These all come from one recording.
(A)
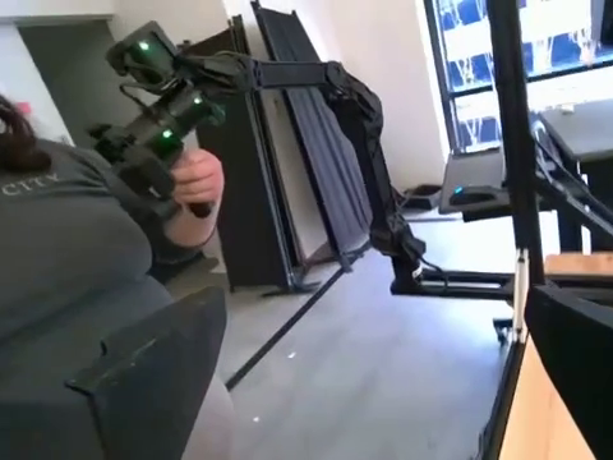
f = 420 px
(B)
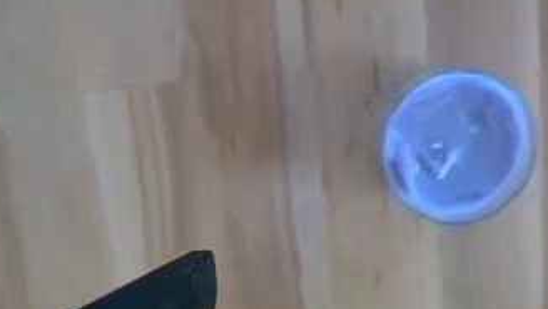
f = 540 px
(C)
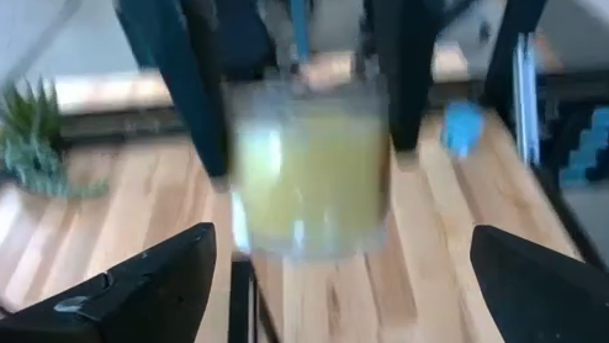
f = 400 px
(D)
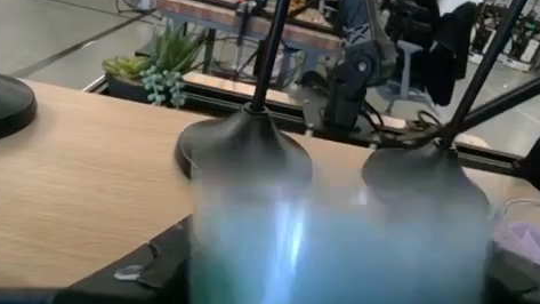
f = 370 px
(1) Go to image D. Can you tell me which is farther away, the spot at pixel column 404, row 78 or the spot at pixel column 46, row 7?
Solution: The spot at pixel column 46, row 7
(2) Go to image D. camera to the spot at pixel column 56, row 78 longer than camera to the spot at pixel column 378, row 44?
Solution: Yep
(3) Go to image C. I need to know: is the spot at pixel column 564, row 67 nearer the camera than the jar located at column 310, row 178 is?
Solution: Nope
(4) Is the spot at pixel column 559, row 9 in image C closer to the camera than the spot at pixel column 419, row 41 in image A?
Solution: Yep
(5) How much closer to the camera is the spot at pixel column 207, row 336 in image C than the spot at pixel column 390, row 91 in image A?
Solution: 3.28 metres
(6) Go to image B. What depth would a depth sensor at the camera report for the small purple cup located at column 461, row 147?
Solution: Approx. 0.18 metres
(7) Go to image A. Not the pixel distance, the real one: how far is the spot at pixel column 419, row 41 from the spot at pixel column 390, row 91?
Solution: Approx. 0.48 metres
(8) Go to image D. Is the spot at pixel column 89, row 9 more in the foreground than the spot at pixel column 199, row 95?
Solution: Nope
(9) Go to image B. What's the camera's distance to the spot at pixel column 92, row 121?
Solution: Approx. 0.22 metres
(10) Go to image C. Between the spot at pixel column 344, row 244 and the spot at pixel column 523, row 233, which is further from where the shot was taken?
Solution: The spot at pixel column 523, row 233
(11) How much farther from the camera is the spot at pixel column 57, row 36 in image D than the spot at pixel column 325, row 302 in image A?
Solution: 0.61 metres
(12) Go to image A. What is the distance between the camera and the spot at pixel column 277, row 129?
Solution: Approx. 2.91 metres
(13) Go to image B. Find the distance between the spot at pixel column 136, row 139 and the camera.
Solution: Approx. 0.22 metres
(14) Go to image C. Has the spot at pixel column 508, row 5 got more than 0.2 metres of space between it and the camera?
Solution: Yep
